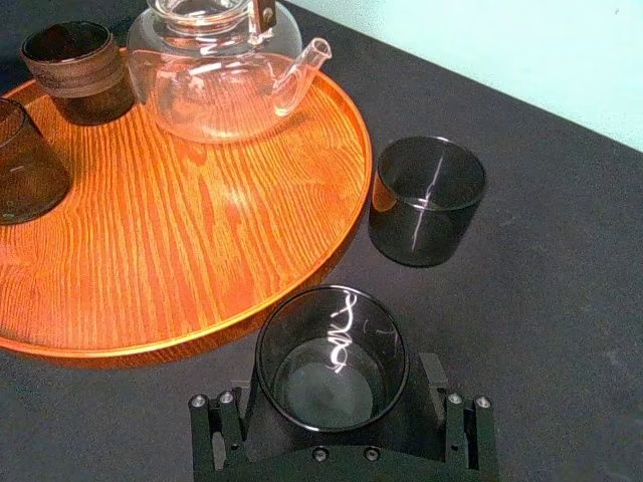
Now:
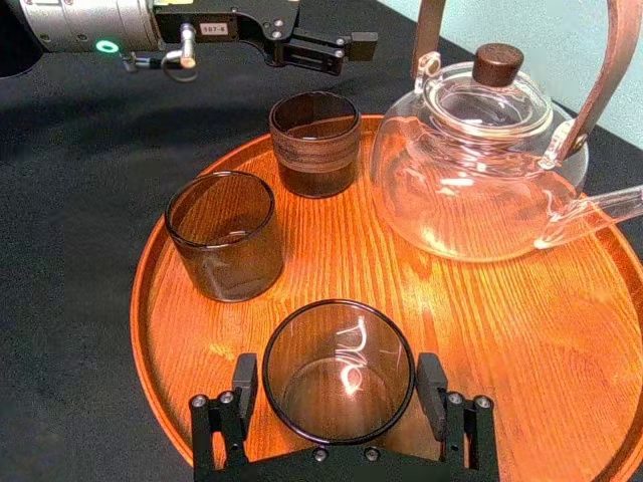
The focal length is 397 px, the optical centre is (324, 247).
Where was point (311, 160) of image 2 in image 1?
[75, 83]
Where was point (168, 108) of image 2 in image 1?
out of view
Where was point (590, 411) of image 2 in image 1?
[326, 218]
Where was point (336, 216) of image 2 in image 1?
[119, 134]
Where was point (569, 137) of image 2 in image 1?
[254, 10]
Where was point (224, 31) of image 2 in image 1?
out of view
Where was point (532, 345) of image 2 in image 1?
[287, 188]
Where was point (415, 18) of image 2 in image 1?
out of view
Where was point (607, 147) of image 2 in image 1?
[352, 41]
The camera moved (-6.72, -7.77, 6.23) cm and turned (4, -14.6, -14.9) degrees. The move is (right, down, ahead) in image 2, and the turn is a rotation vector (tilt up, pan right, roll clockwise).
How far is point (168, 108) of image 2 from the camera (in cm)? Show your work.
Same point in image 1: out of view, so can't triangulate
Estimated depth ≈ 43.8 cm
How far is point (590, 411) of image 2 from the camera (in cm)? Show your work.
Same point in image 1: (326, 218)
Lens distortion: small
With the camera's turn undone = (326, 218) rotated by (-4, 14.6, 14.9) degrees = (432, 260)
Parallax in x = 432 - 590 = -158 px
Pixels from centre = 432 - 324 = 108 px
Depth = (focal length · move right - pixels from centre · move ahead) / parallax = (397 · (-6.72) - 108 · 6.23) / (-158) = (-2667.84 - 672.84) / (-158) = -3340.68 / (-158) = 21.1 cm
